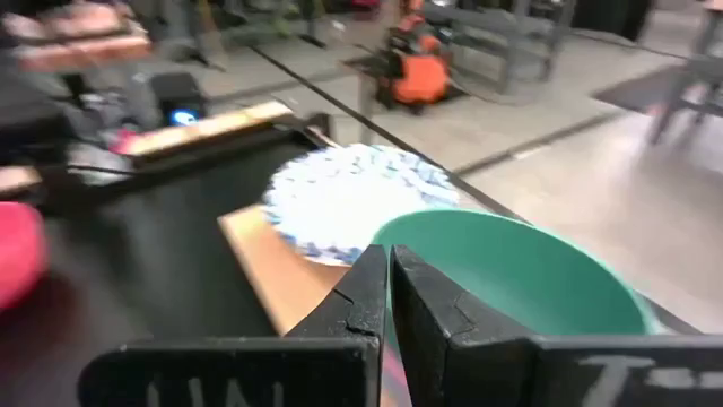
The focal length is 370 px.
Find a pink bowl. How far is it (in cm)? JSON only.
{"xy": [24, 256], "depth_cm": 36.9}
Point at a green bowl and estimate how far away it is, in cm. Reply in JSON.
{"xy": [536, 277], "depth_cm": 25.1}
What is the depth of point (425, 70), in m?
3.28
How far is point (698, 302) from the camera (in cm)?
139.9
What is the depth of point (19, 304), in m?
0.38
